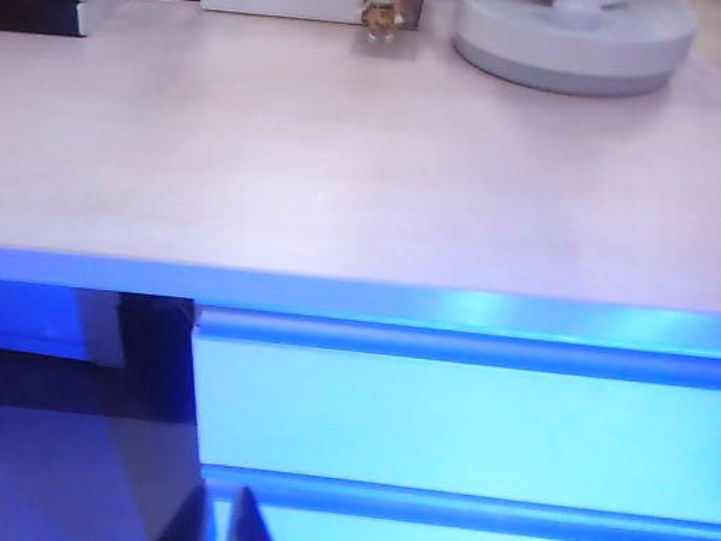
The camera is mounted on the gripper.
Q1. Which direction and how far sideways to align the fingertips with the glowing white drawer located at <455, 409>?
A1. right 11.0 centimeters

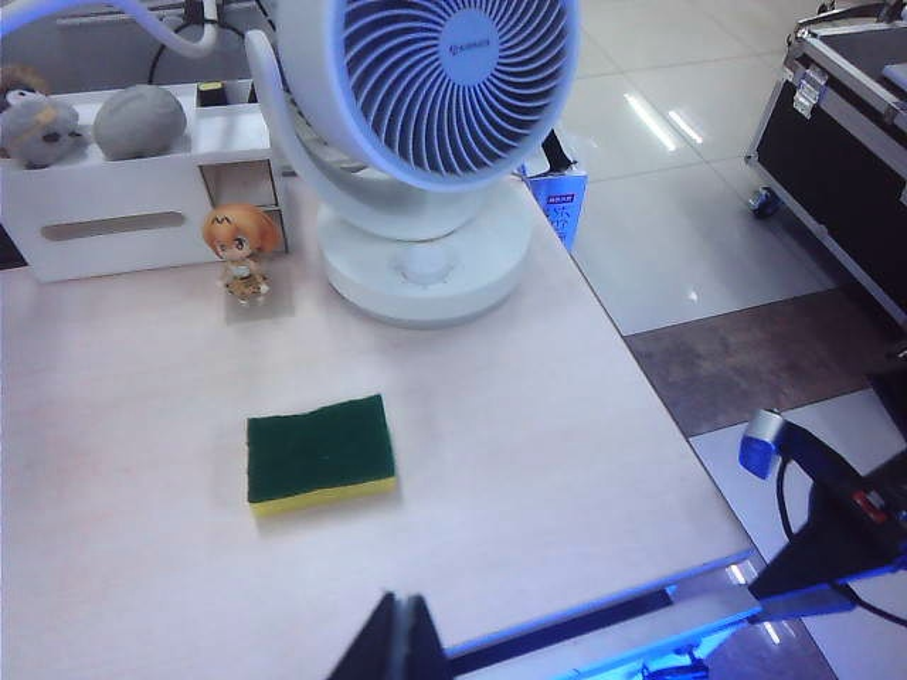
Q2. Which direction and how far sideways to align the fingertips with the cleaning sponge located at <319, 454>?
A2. left 10.0 centimeters

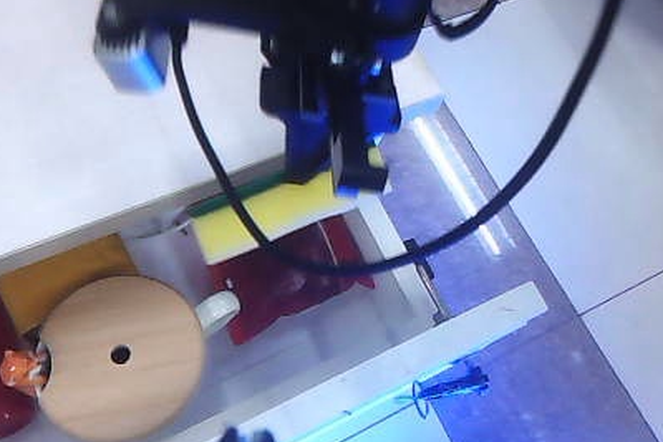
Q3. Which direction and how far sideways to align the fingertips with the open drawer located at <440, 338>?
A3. right 8.1 centimeters

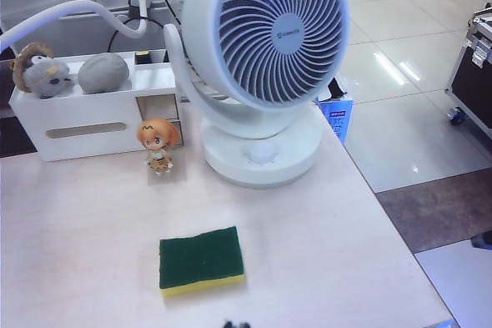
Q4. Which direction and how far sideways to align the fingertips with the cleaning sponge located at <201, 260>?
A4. left 8.5 centimeters

